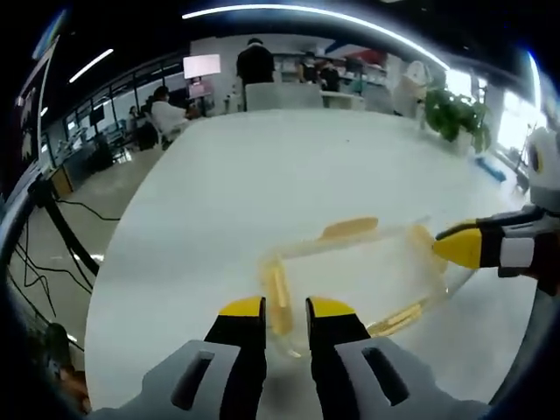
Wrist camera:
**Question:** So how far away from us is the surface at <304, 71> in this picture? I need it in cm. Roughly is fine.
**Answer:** ~311 cm

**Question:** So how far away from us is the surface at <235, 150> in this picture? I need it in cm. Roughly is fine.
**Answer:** ~40 cm

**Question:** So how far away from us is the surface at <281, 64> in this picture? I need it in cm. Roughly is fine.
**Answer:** ~356 cm

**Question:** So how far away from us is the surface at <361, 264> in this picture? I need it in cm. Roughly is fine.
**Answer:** ~16 cm

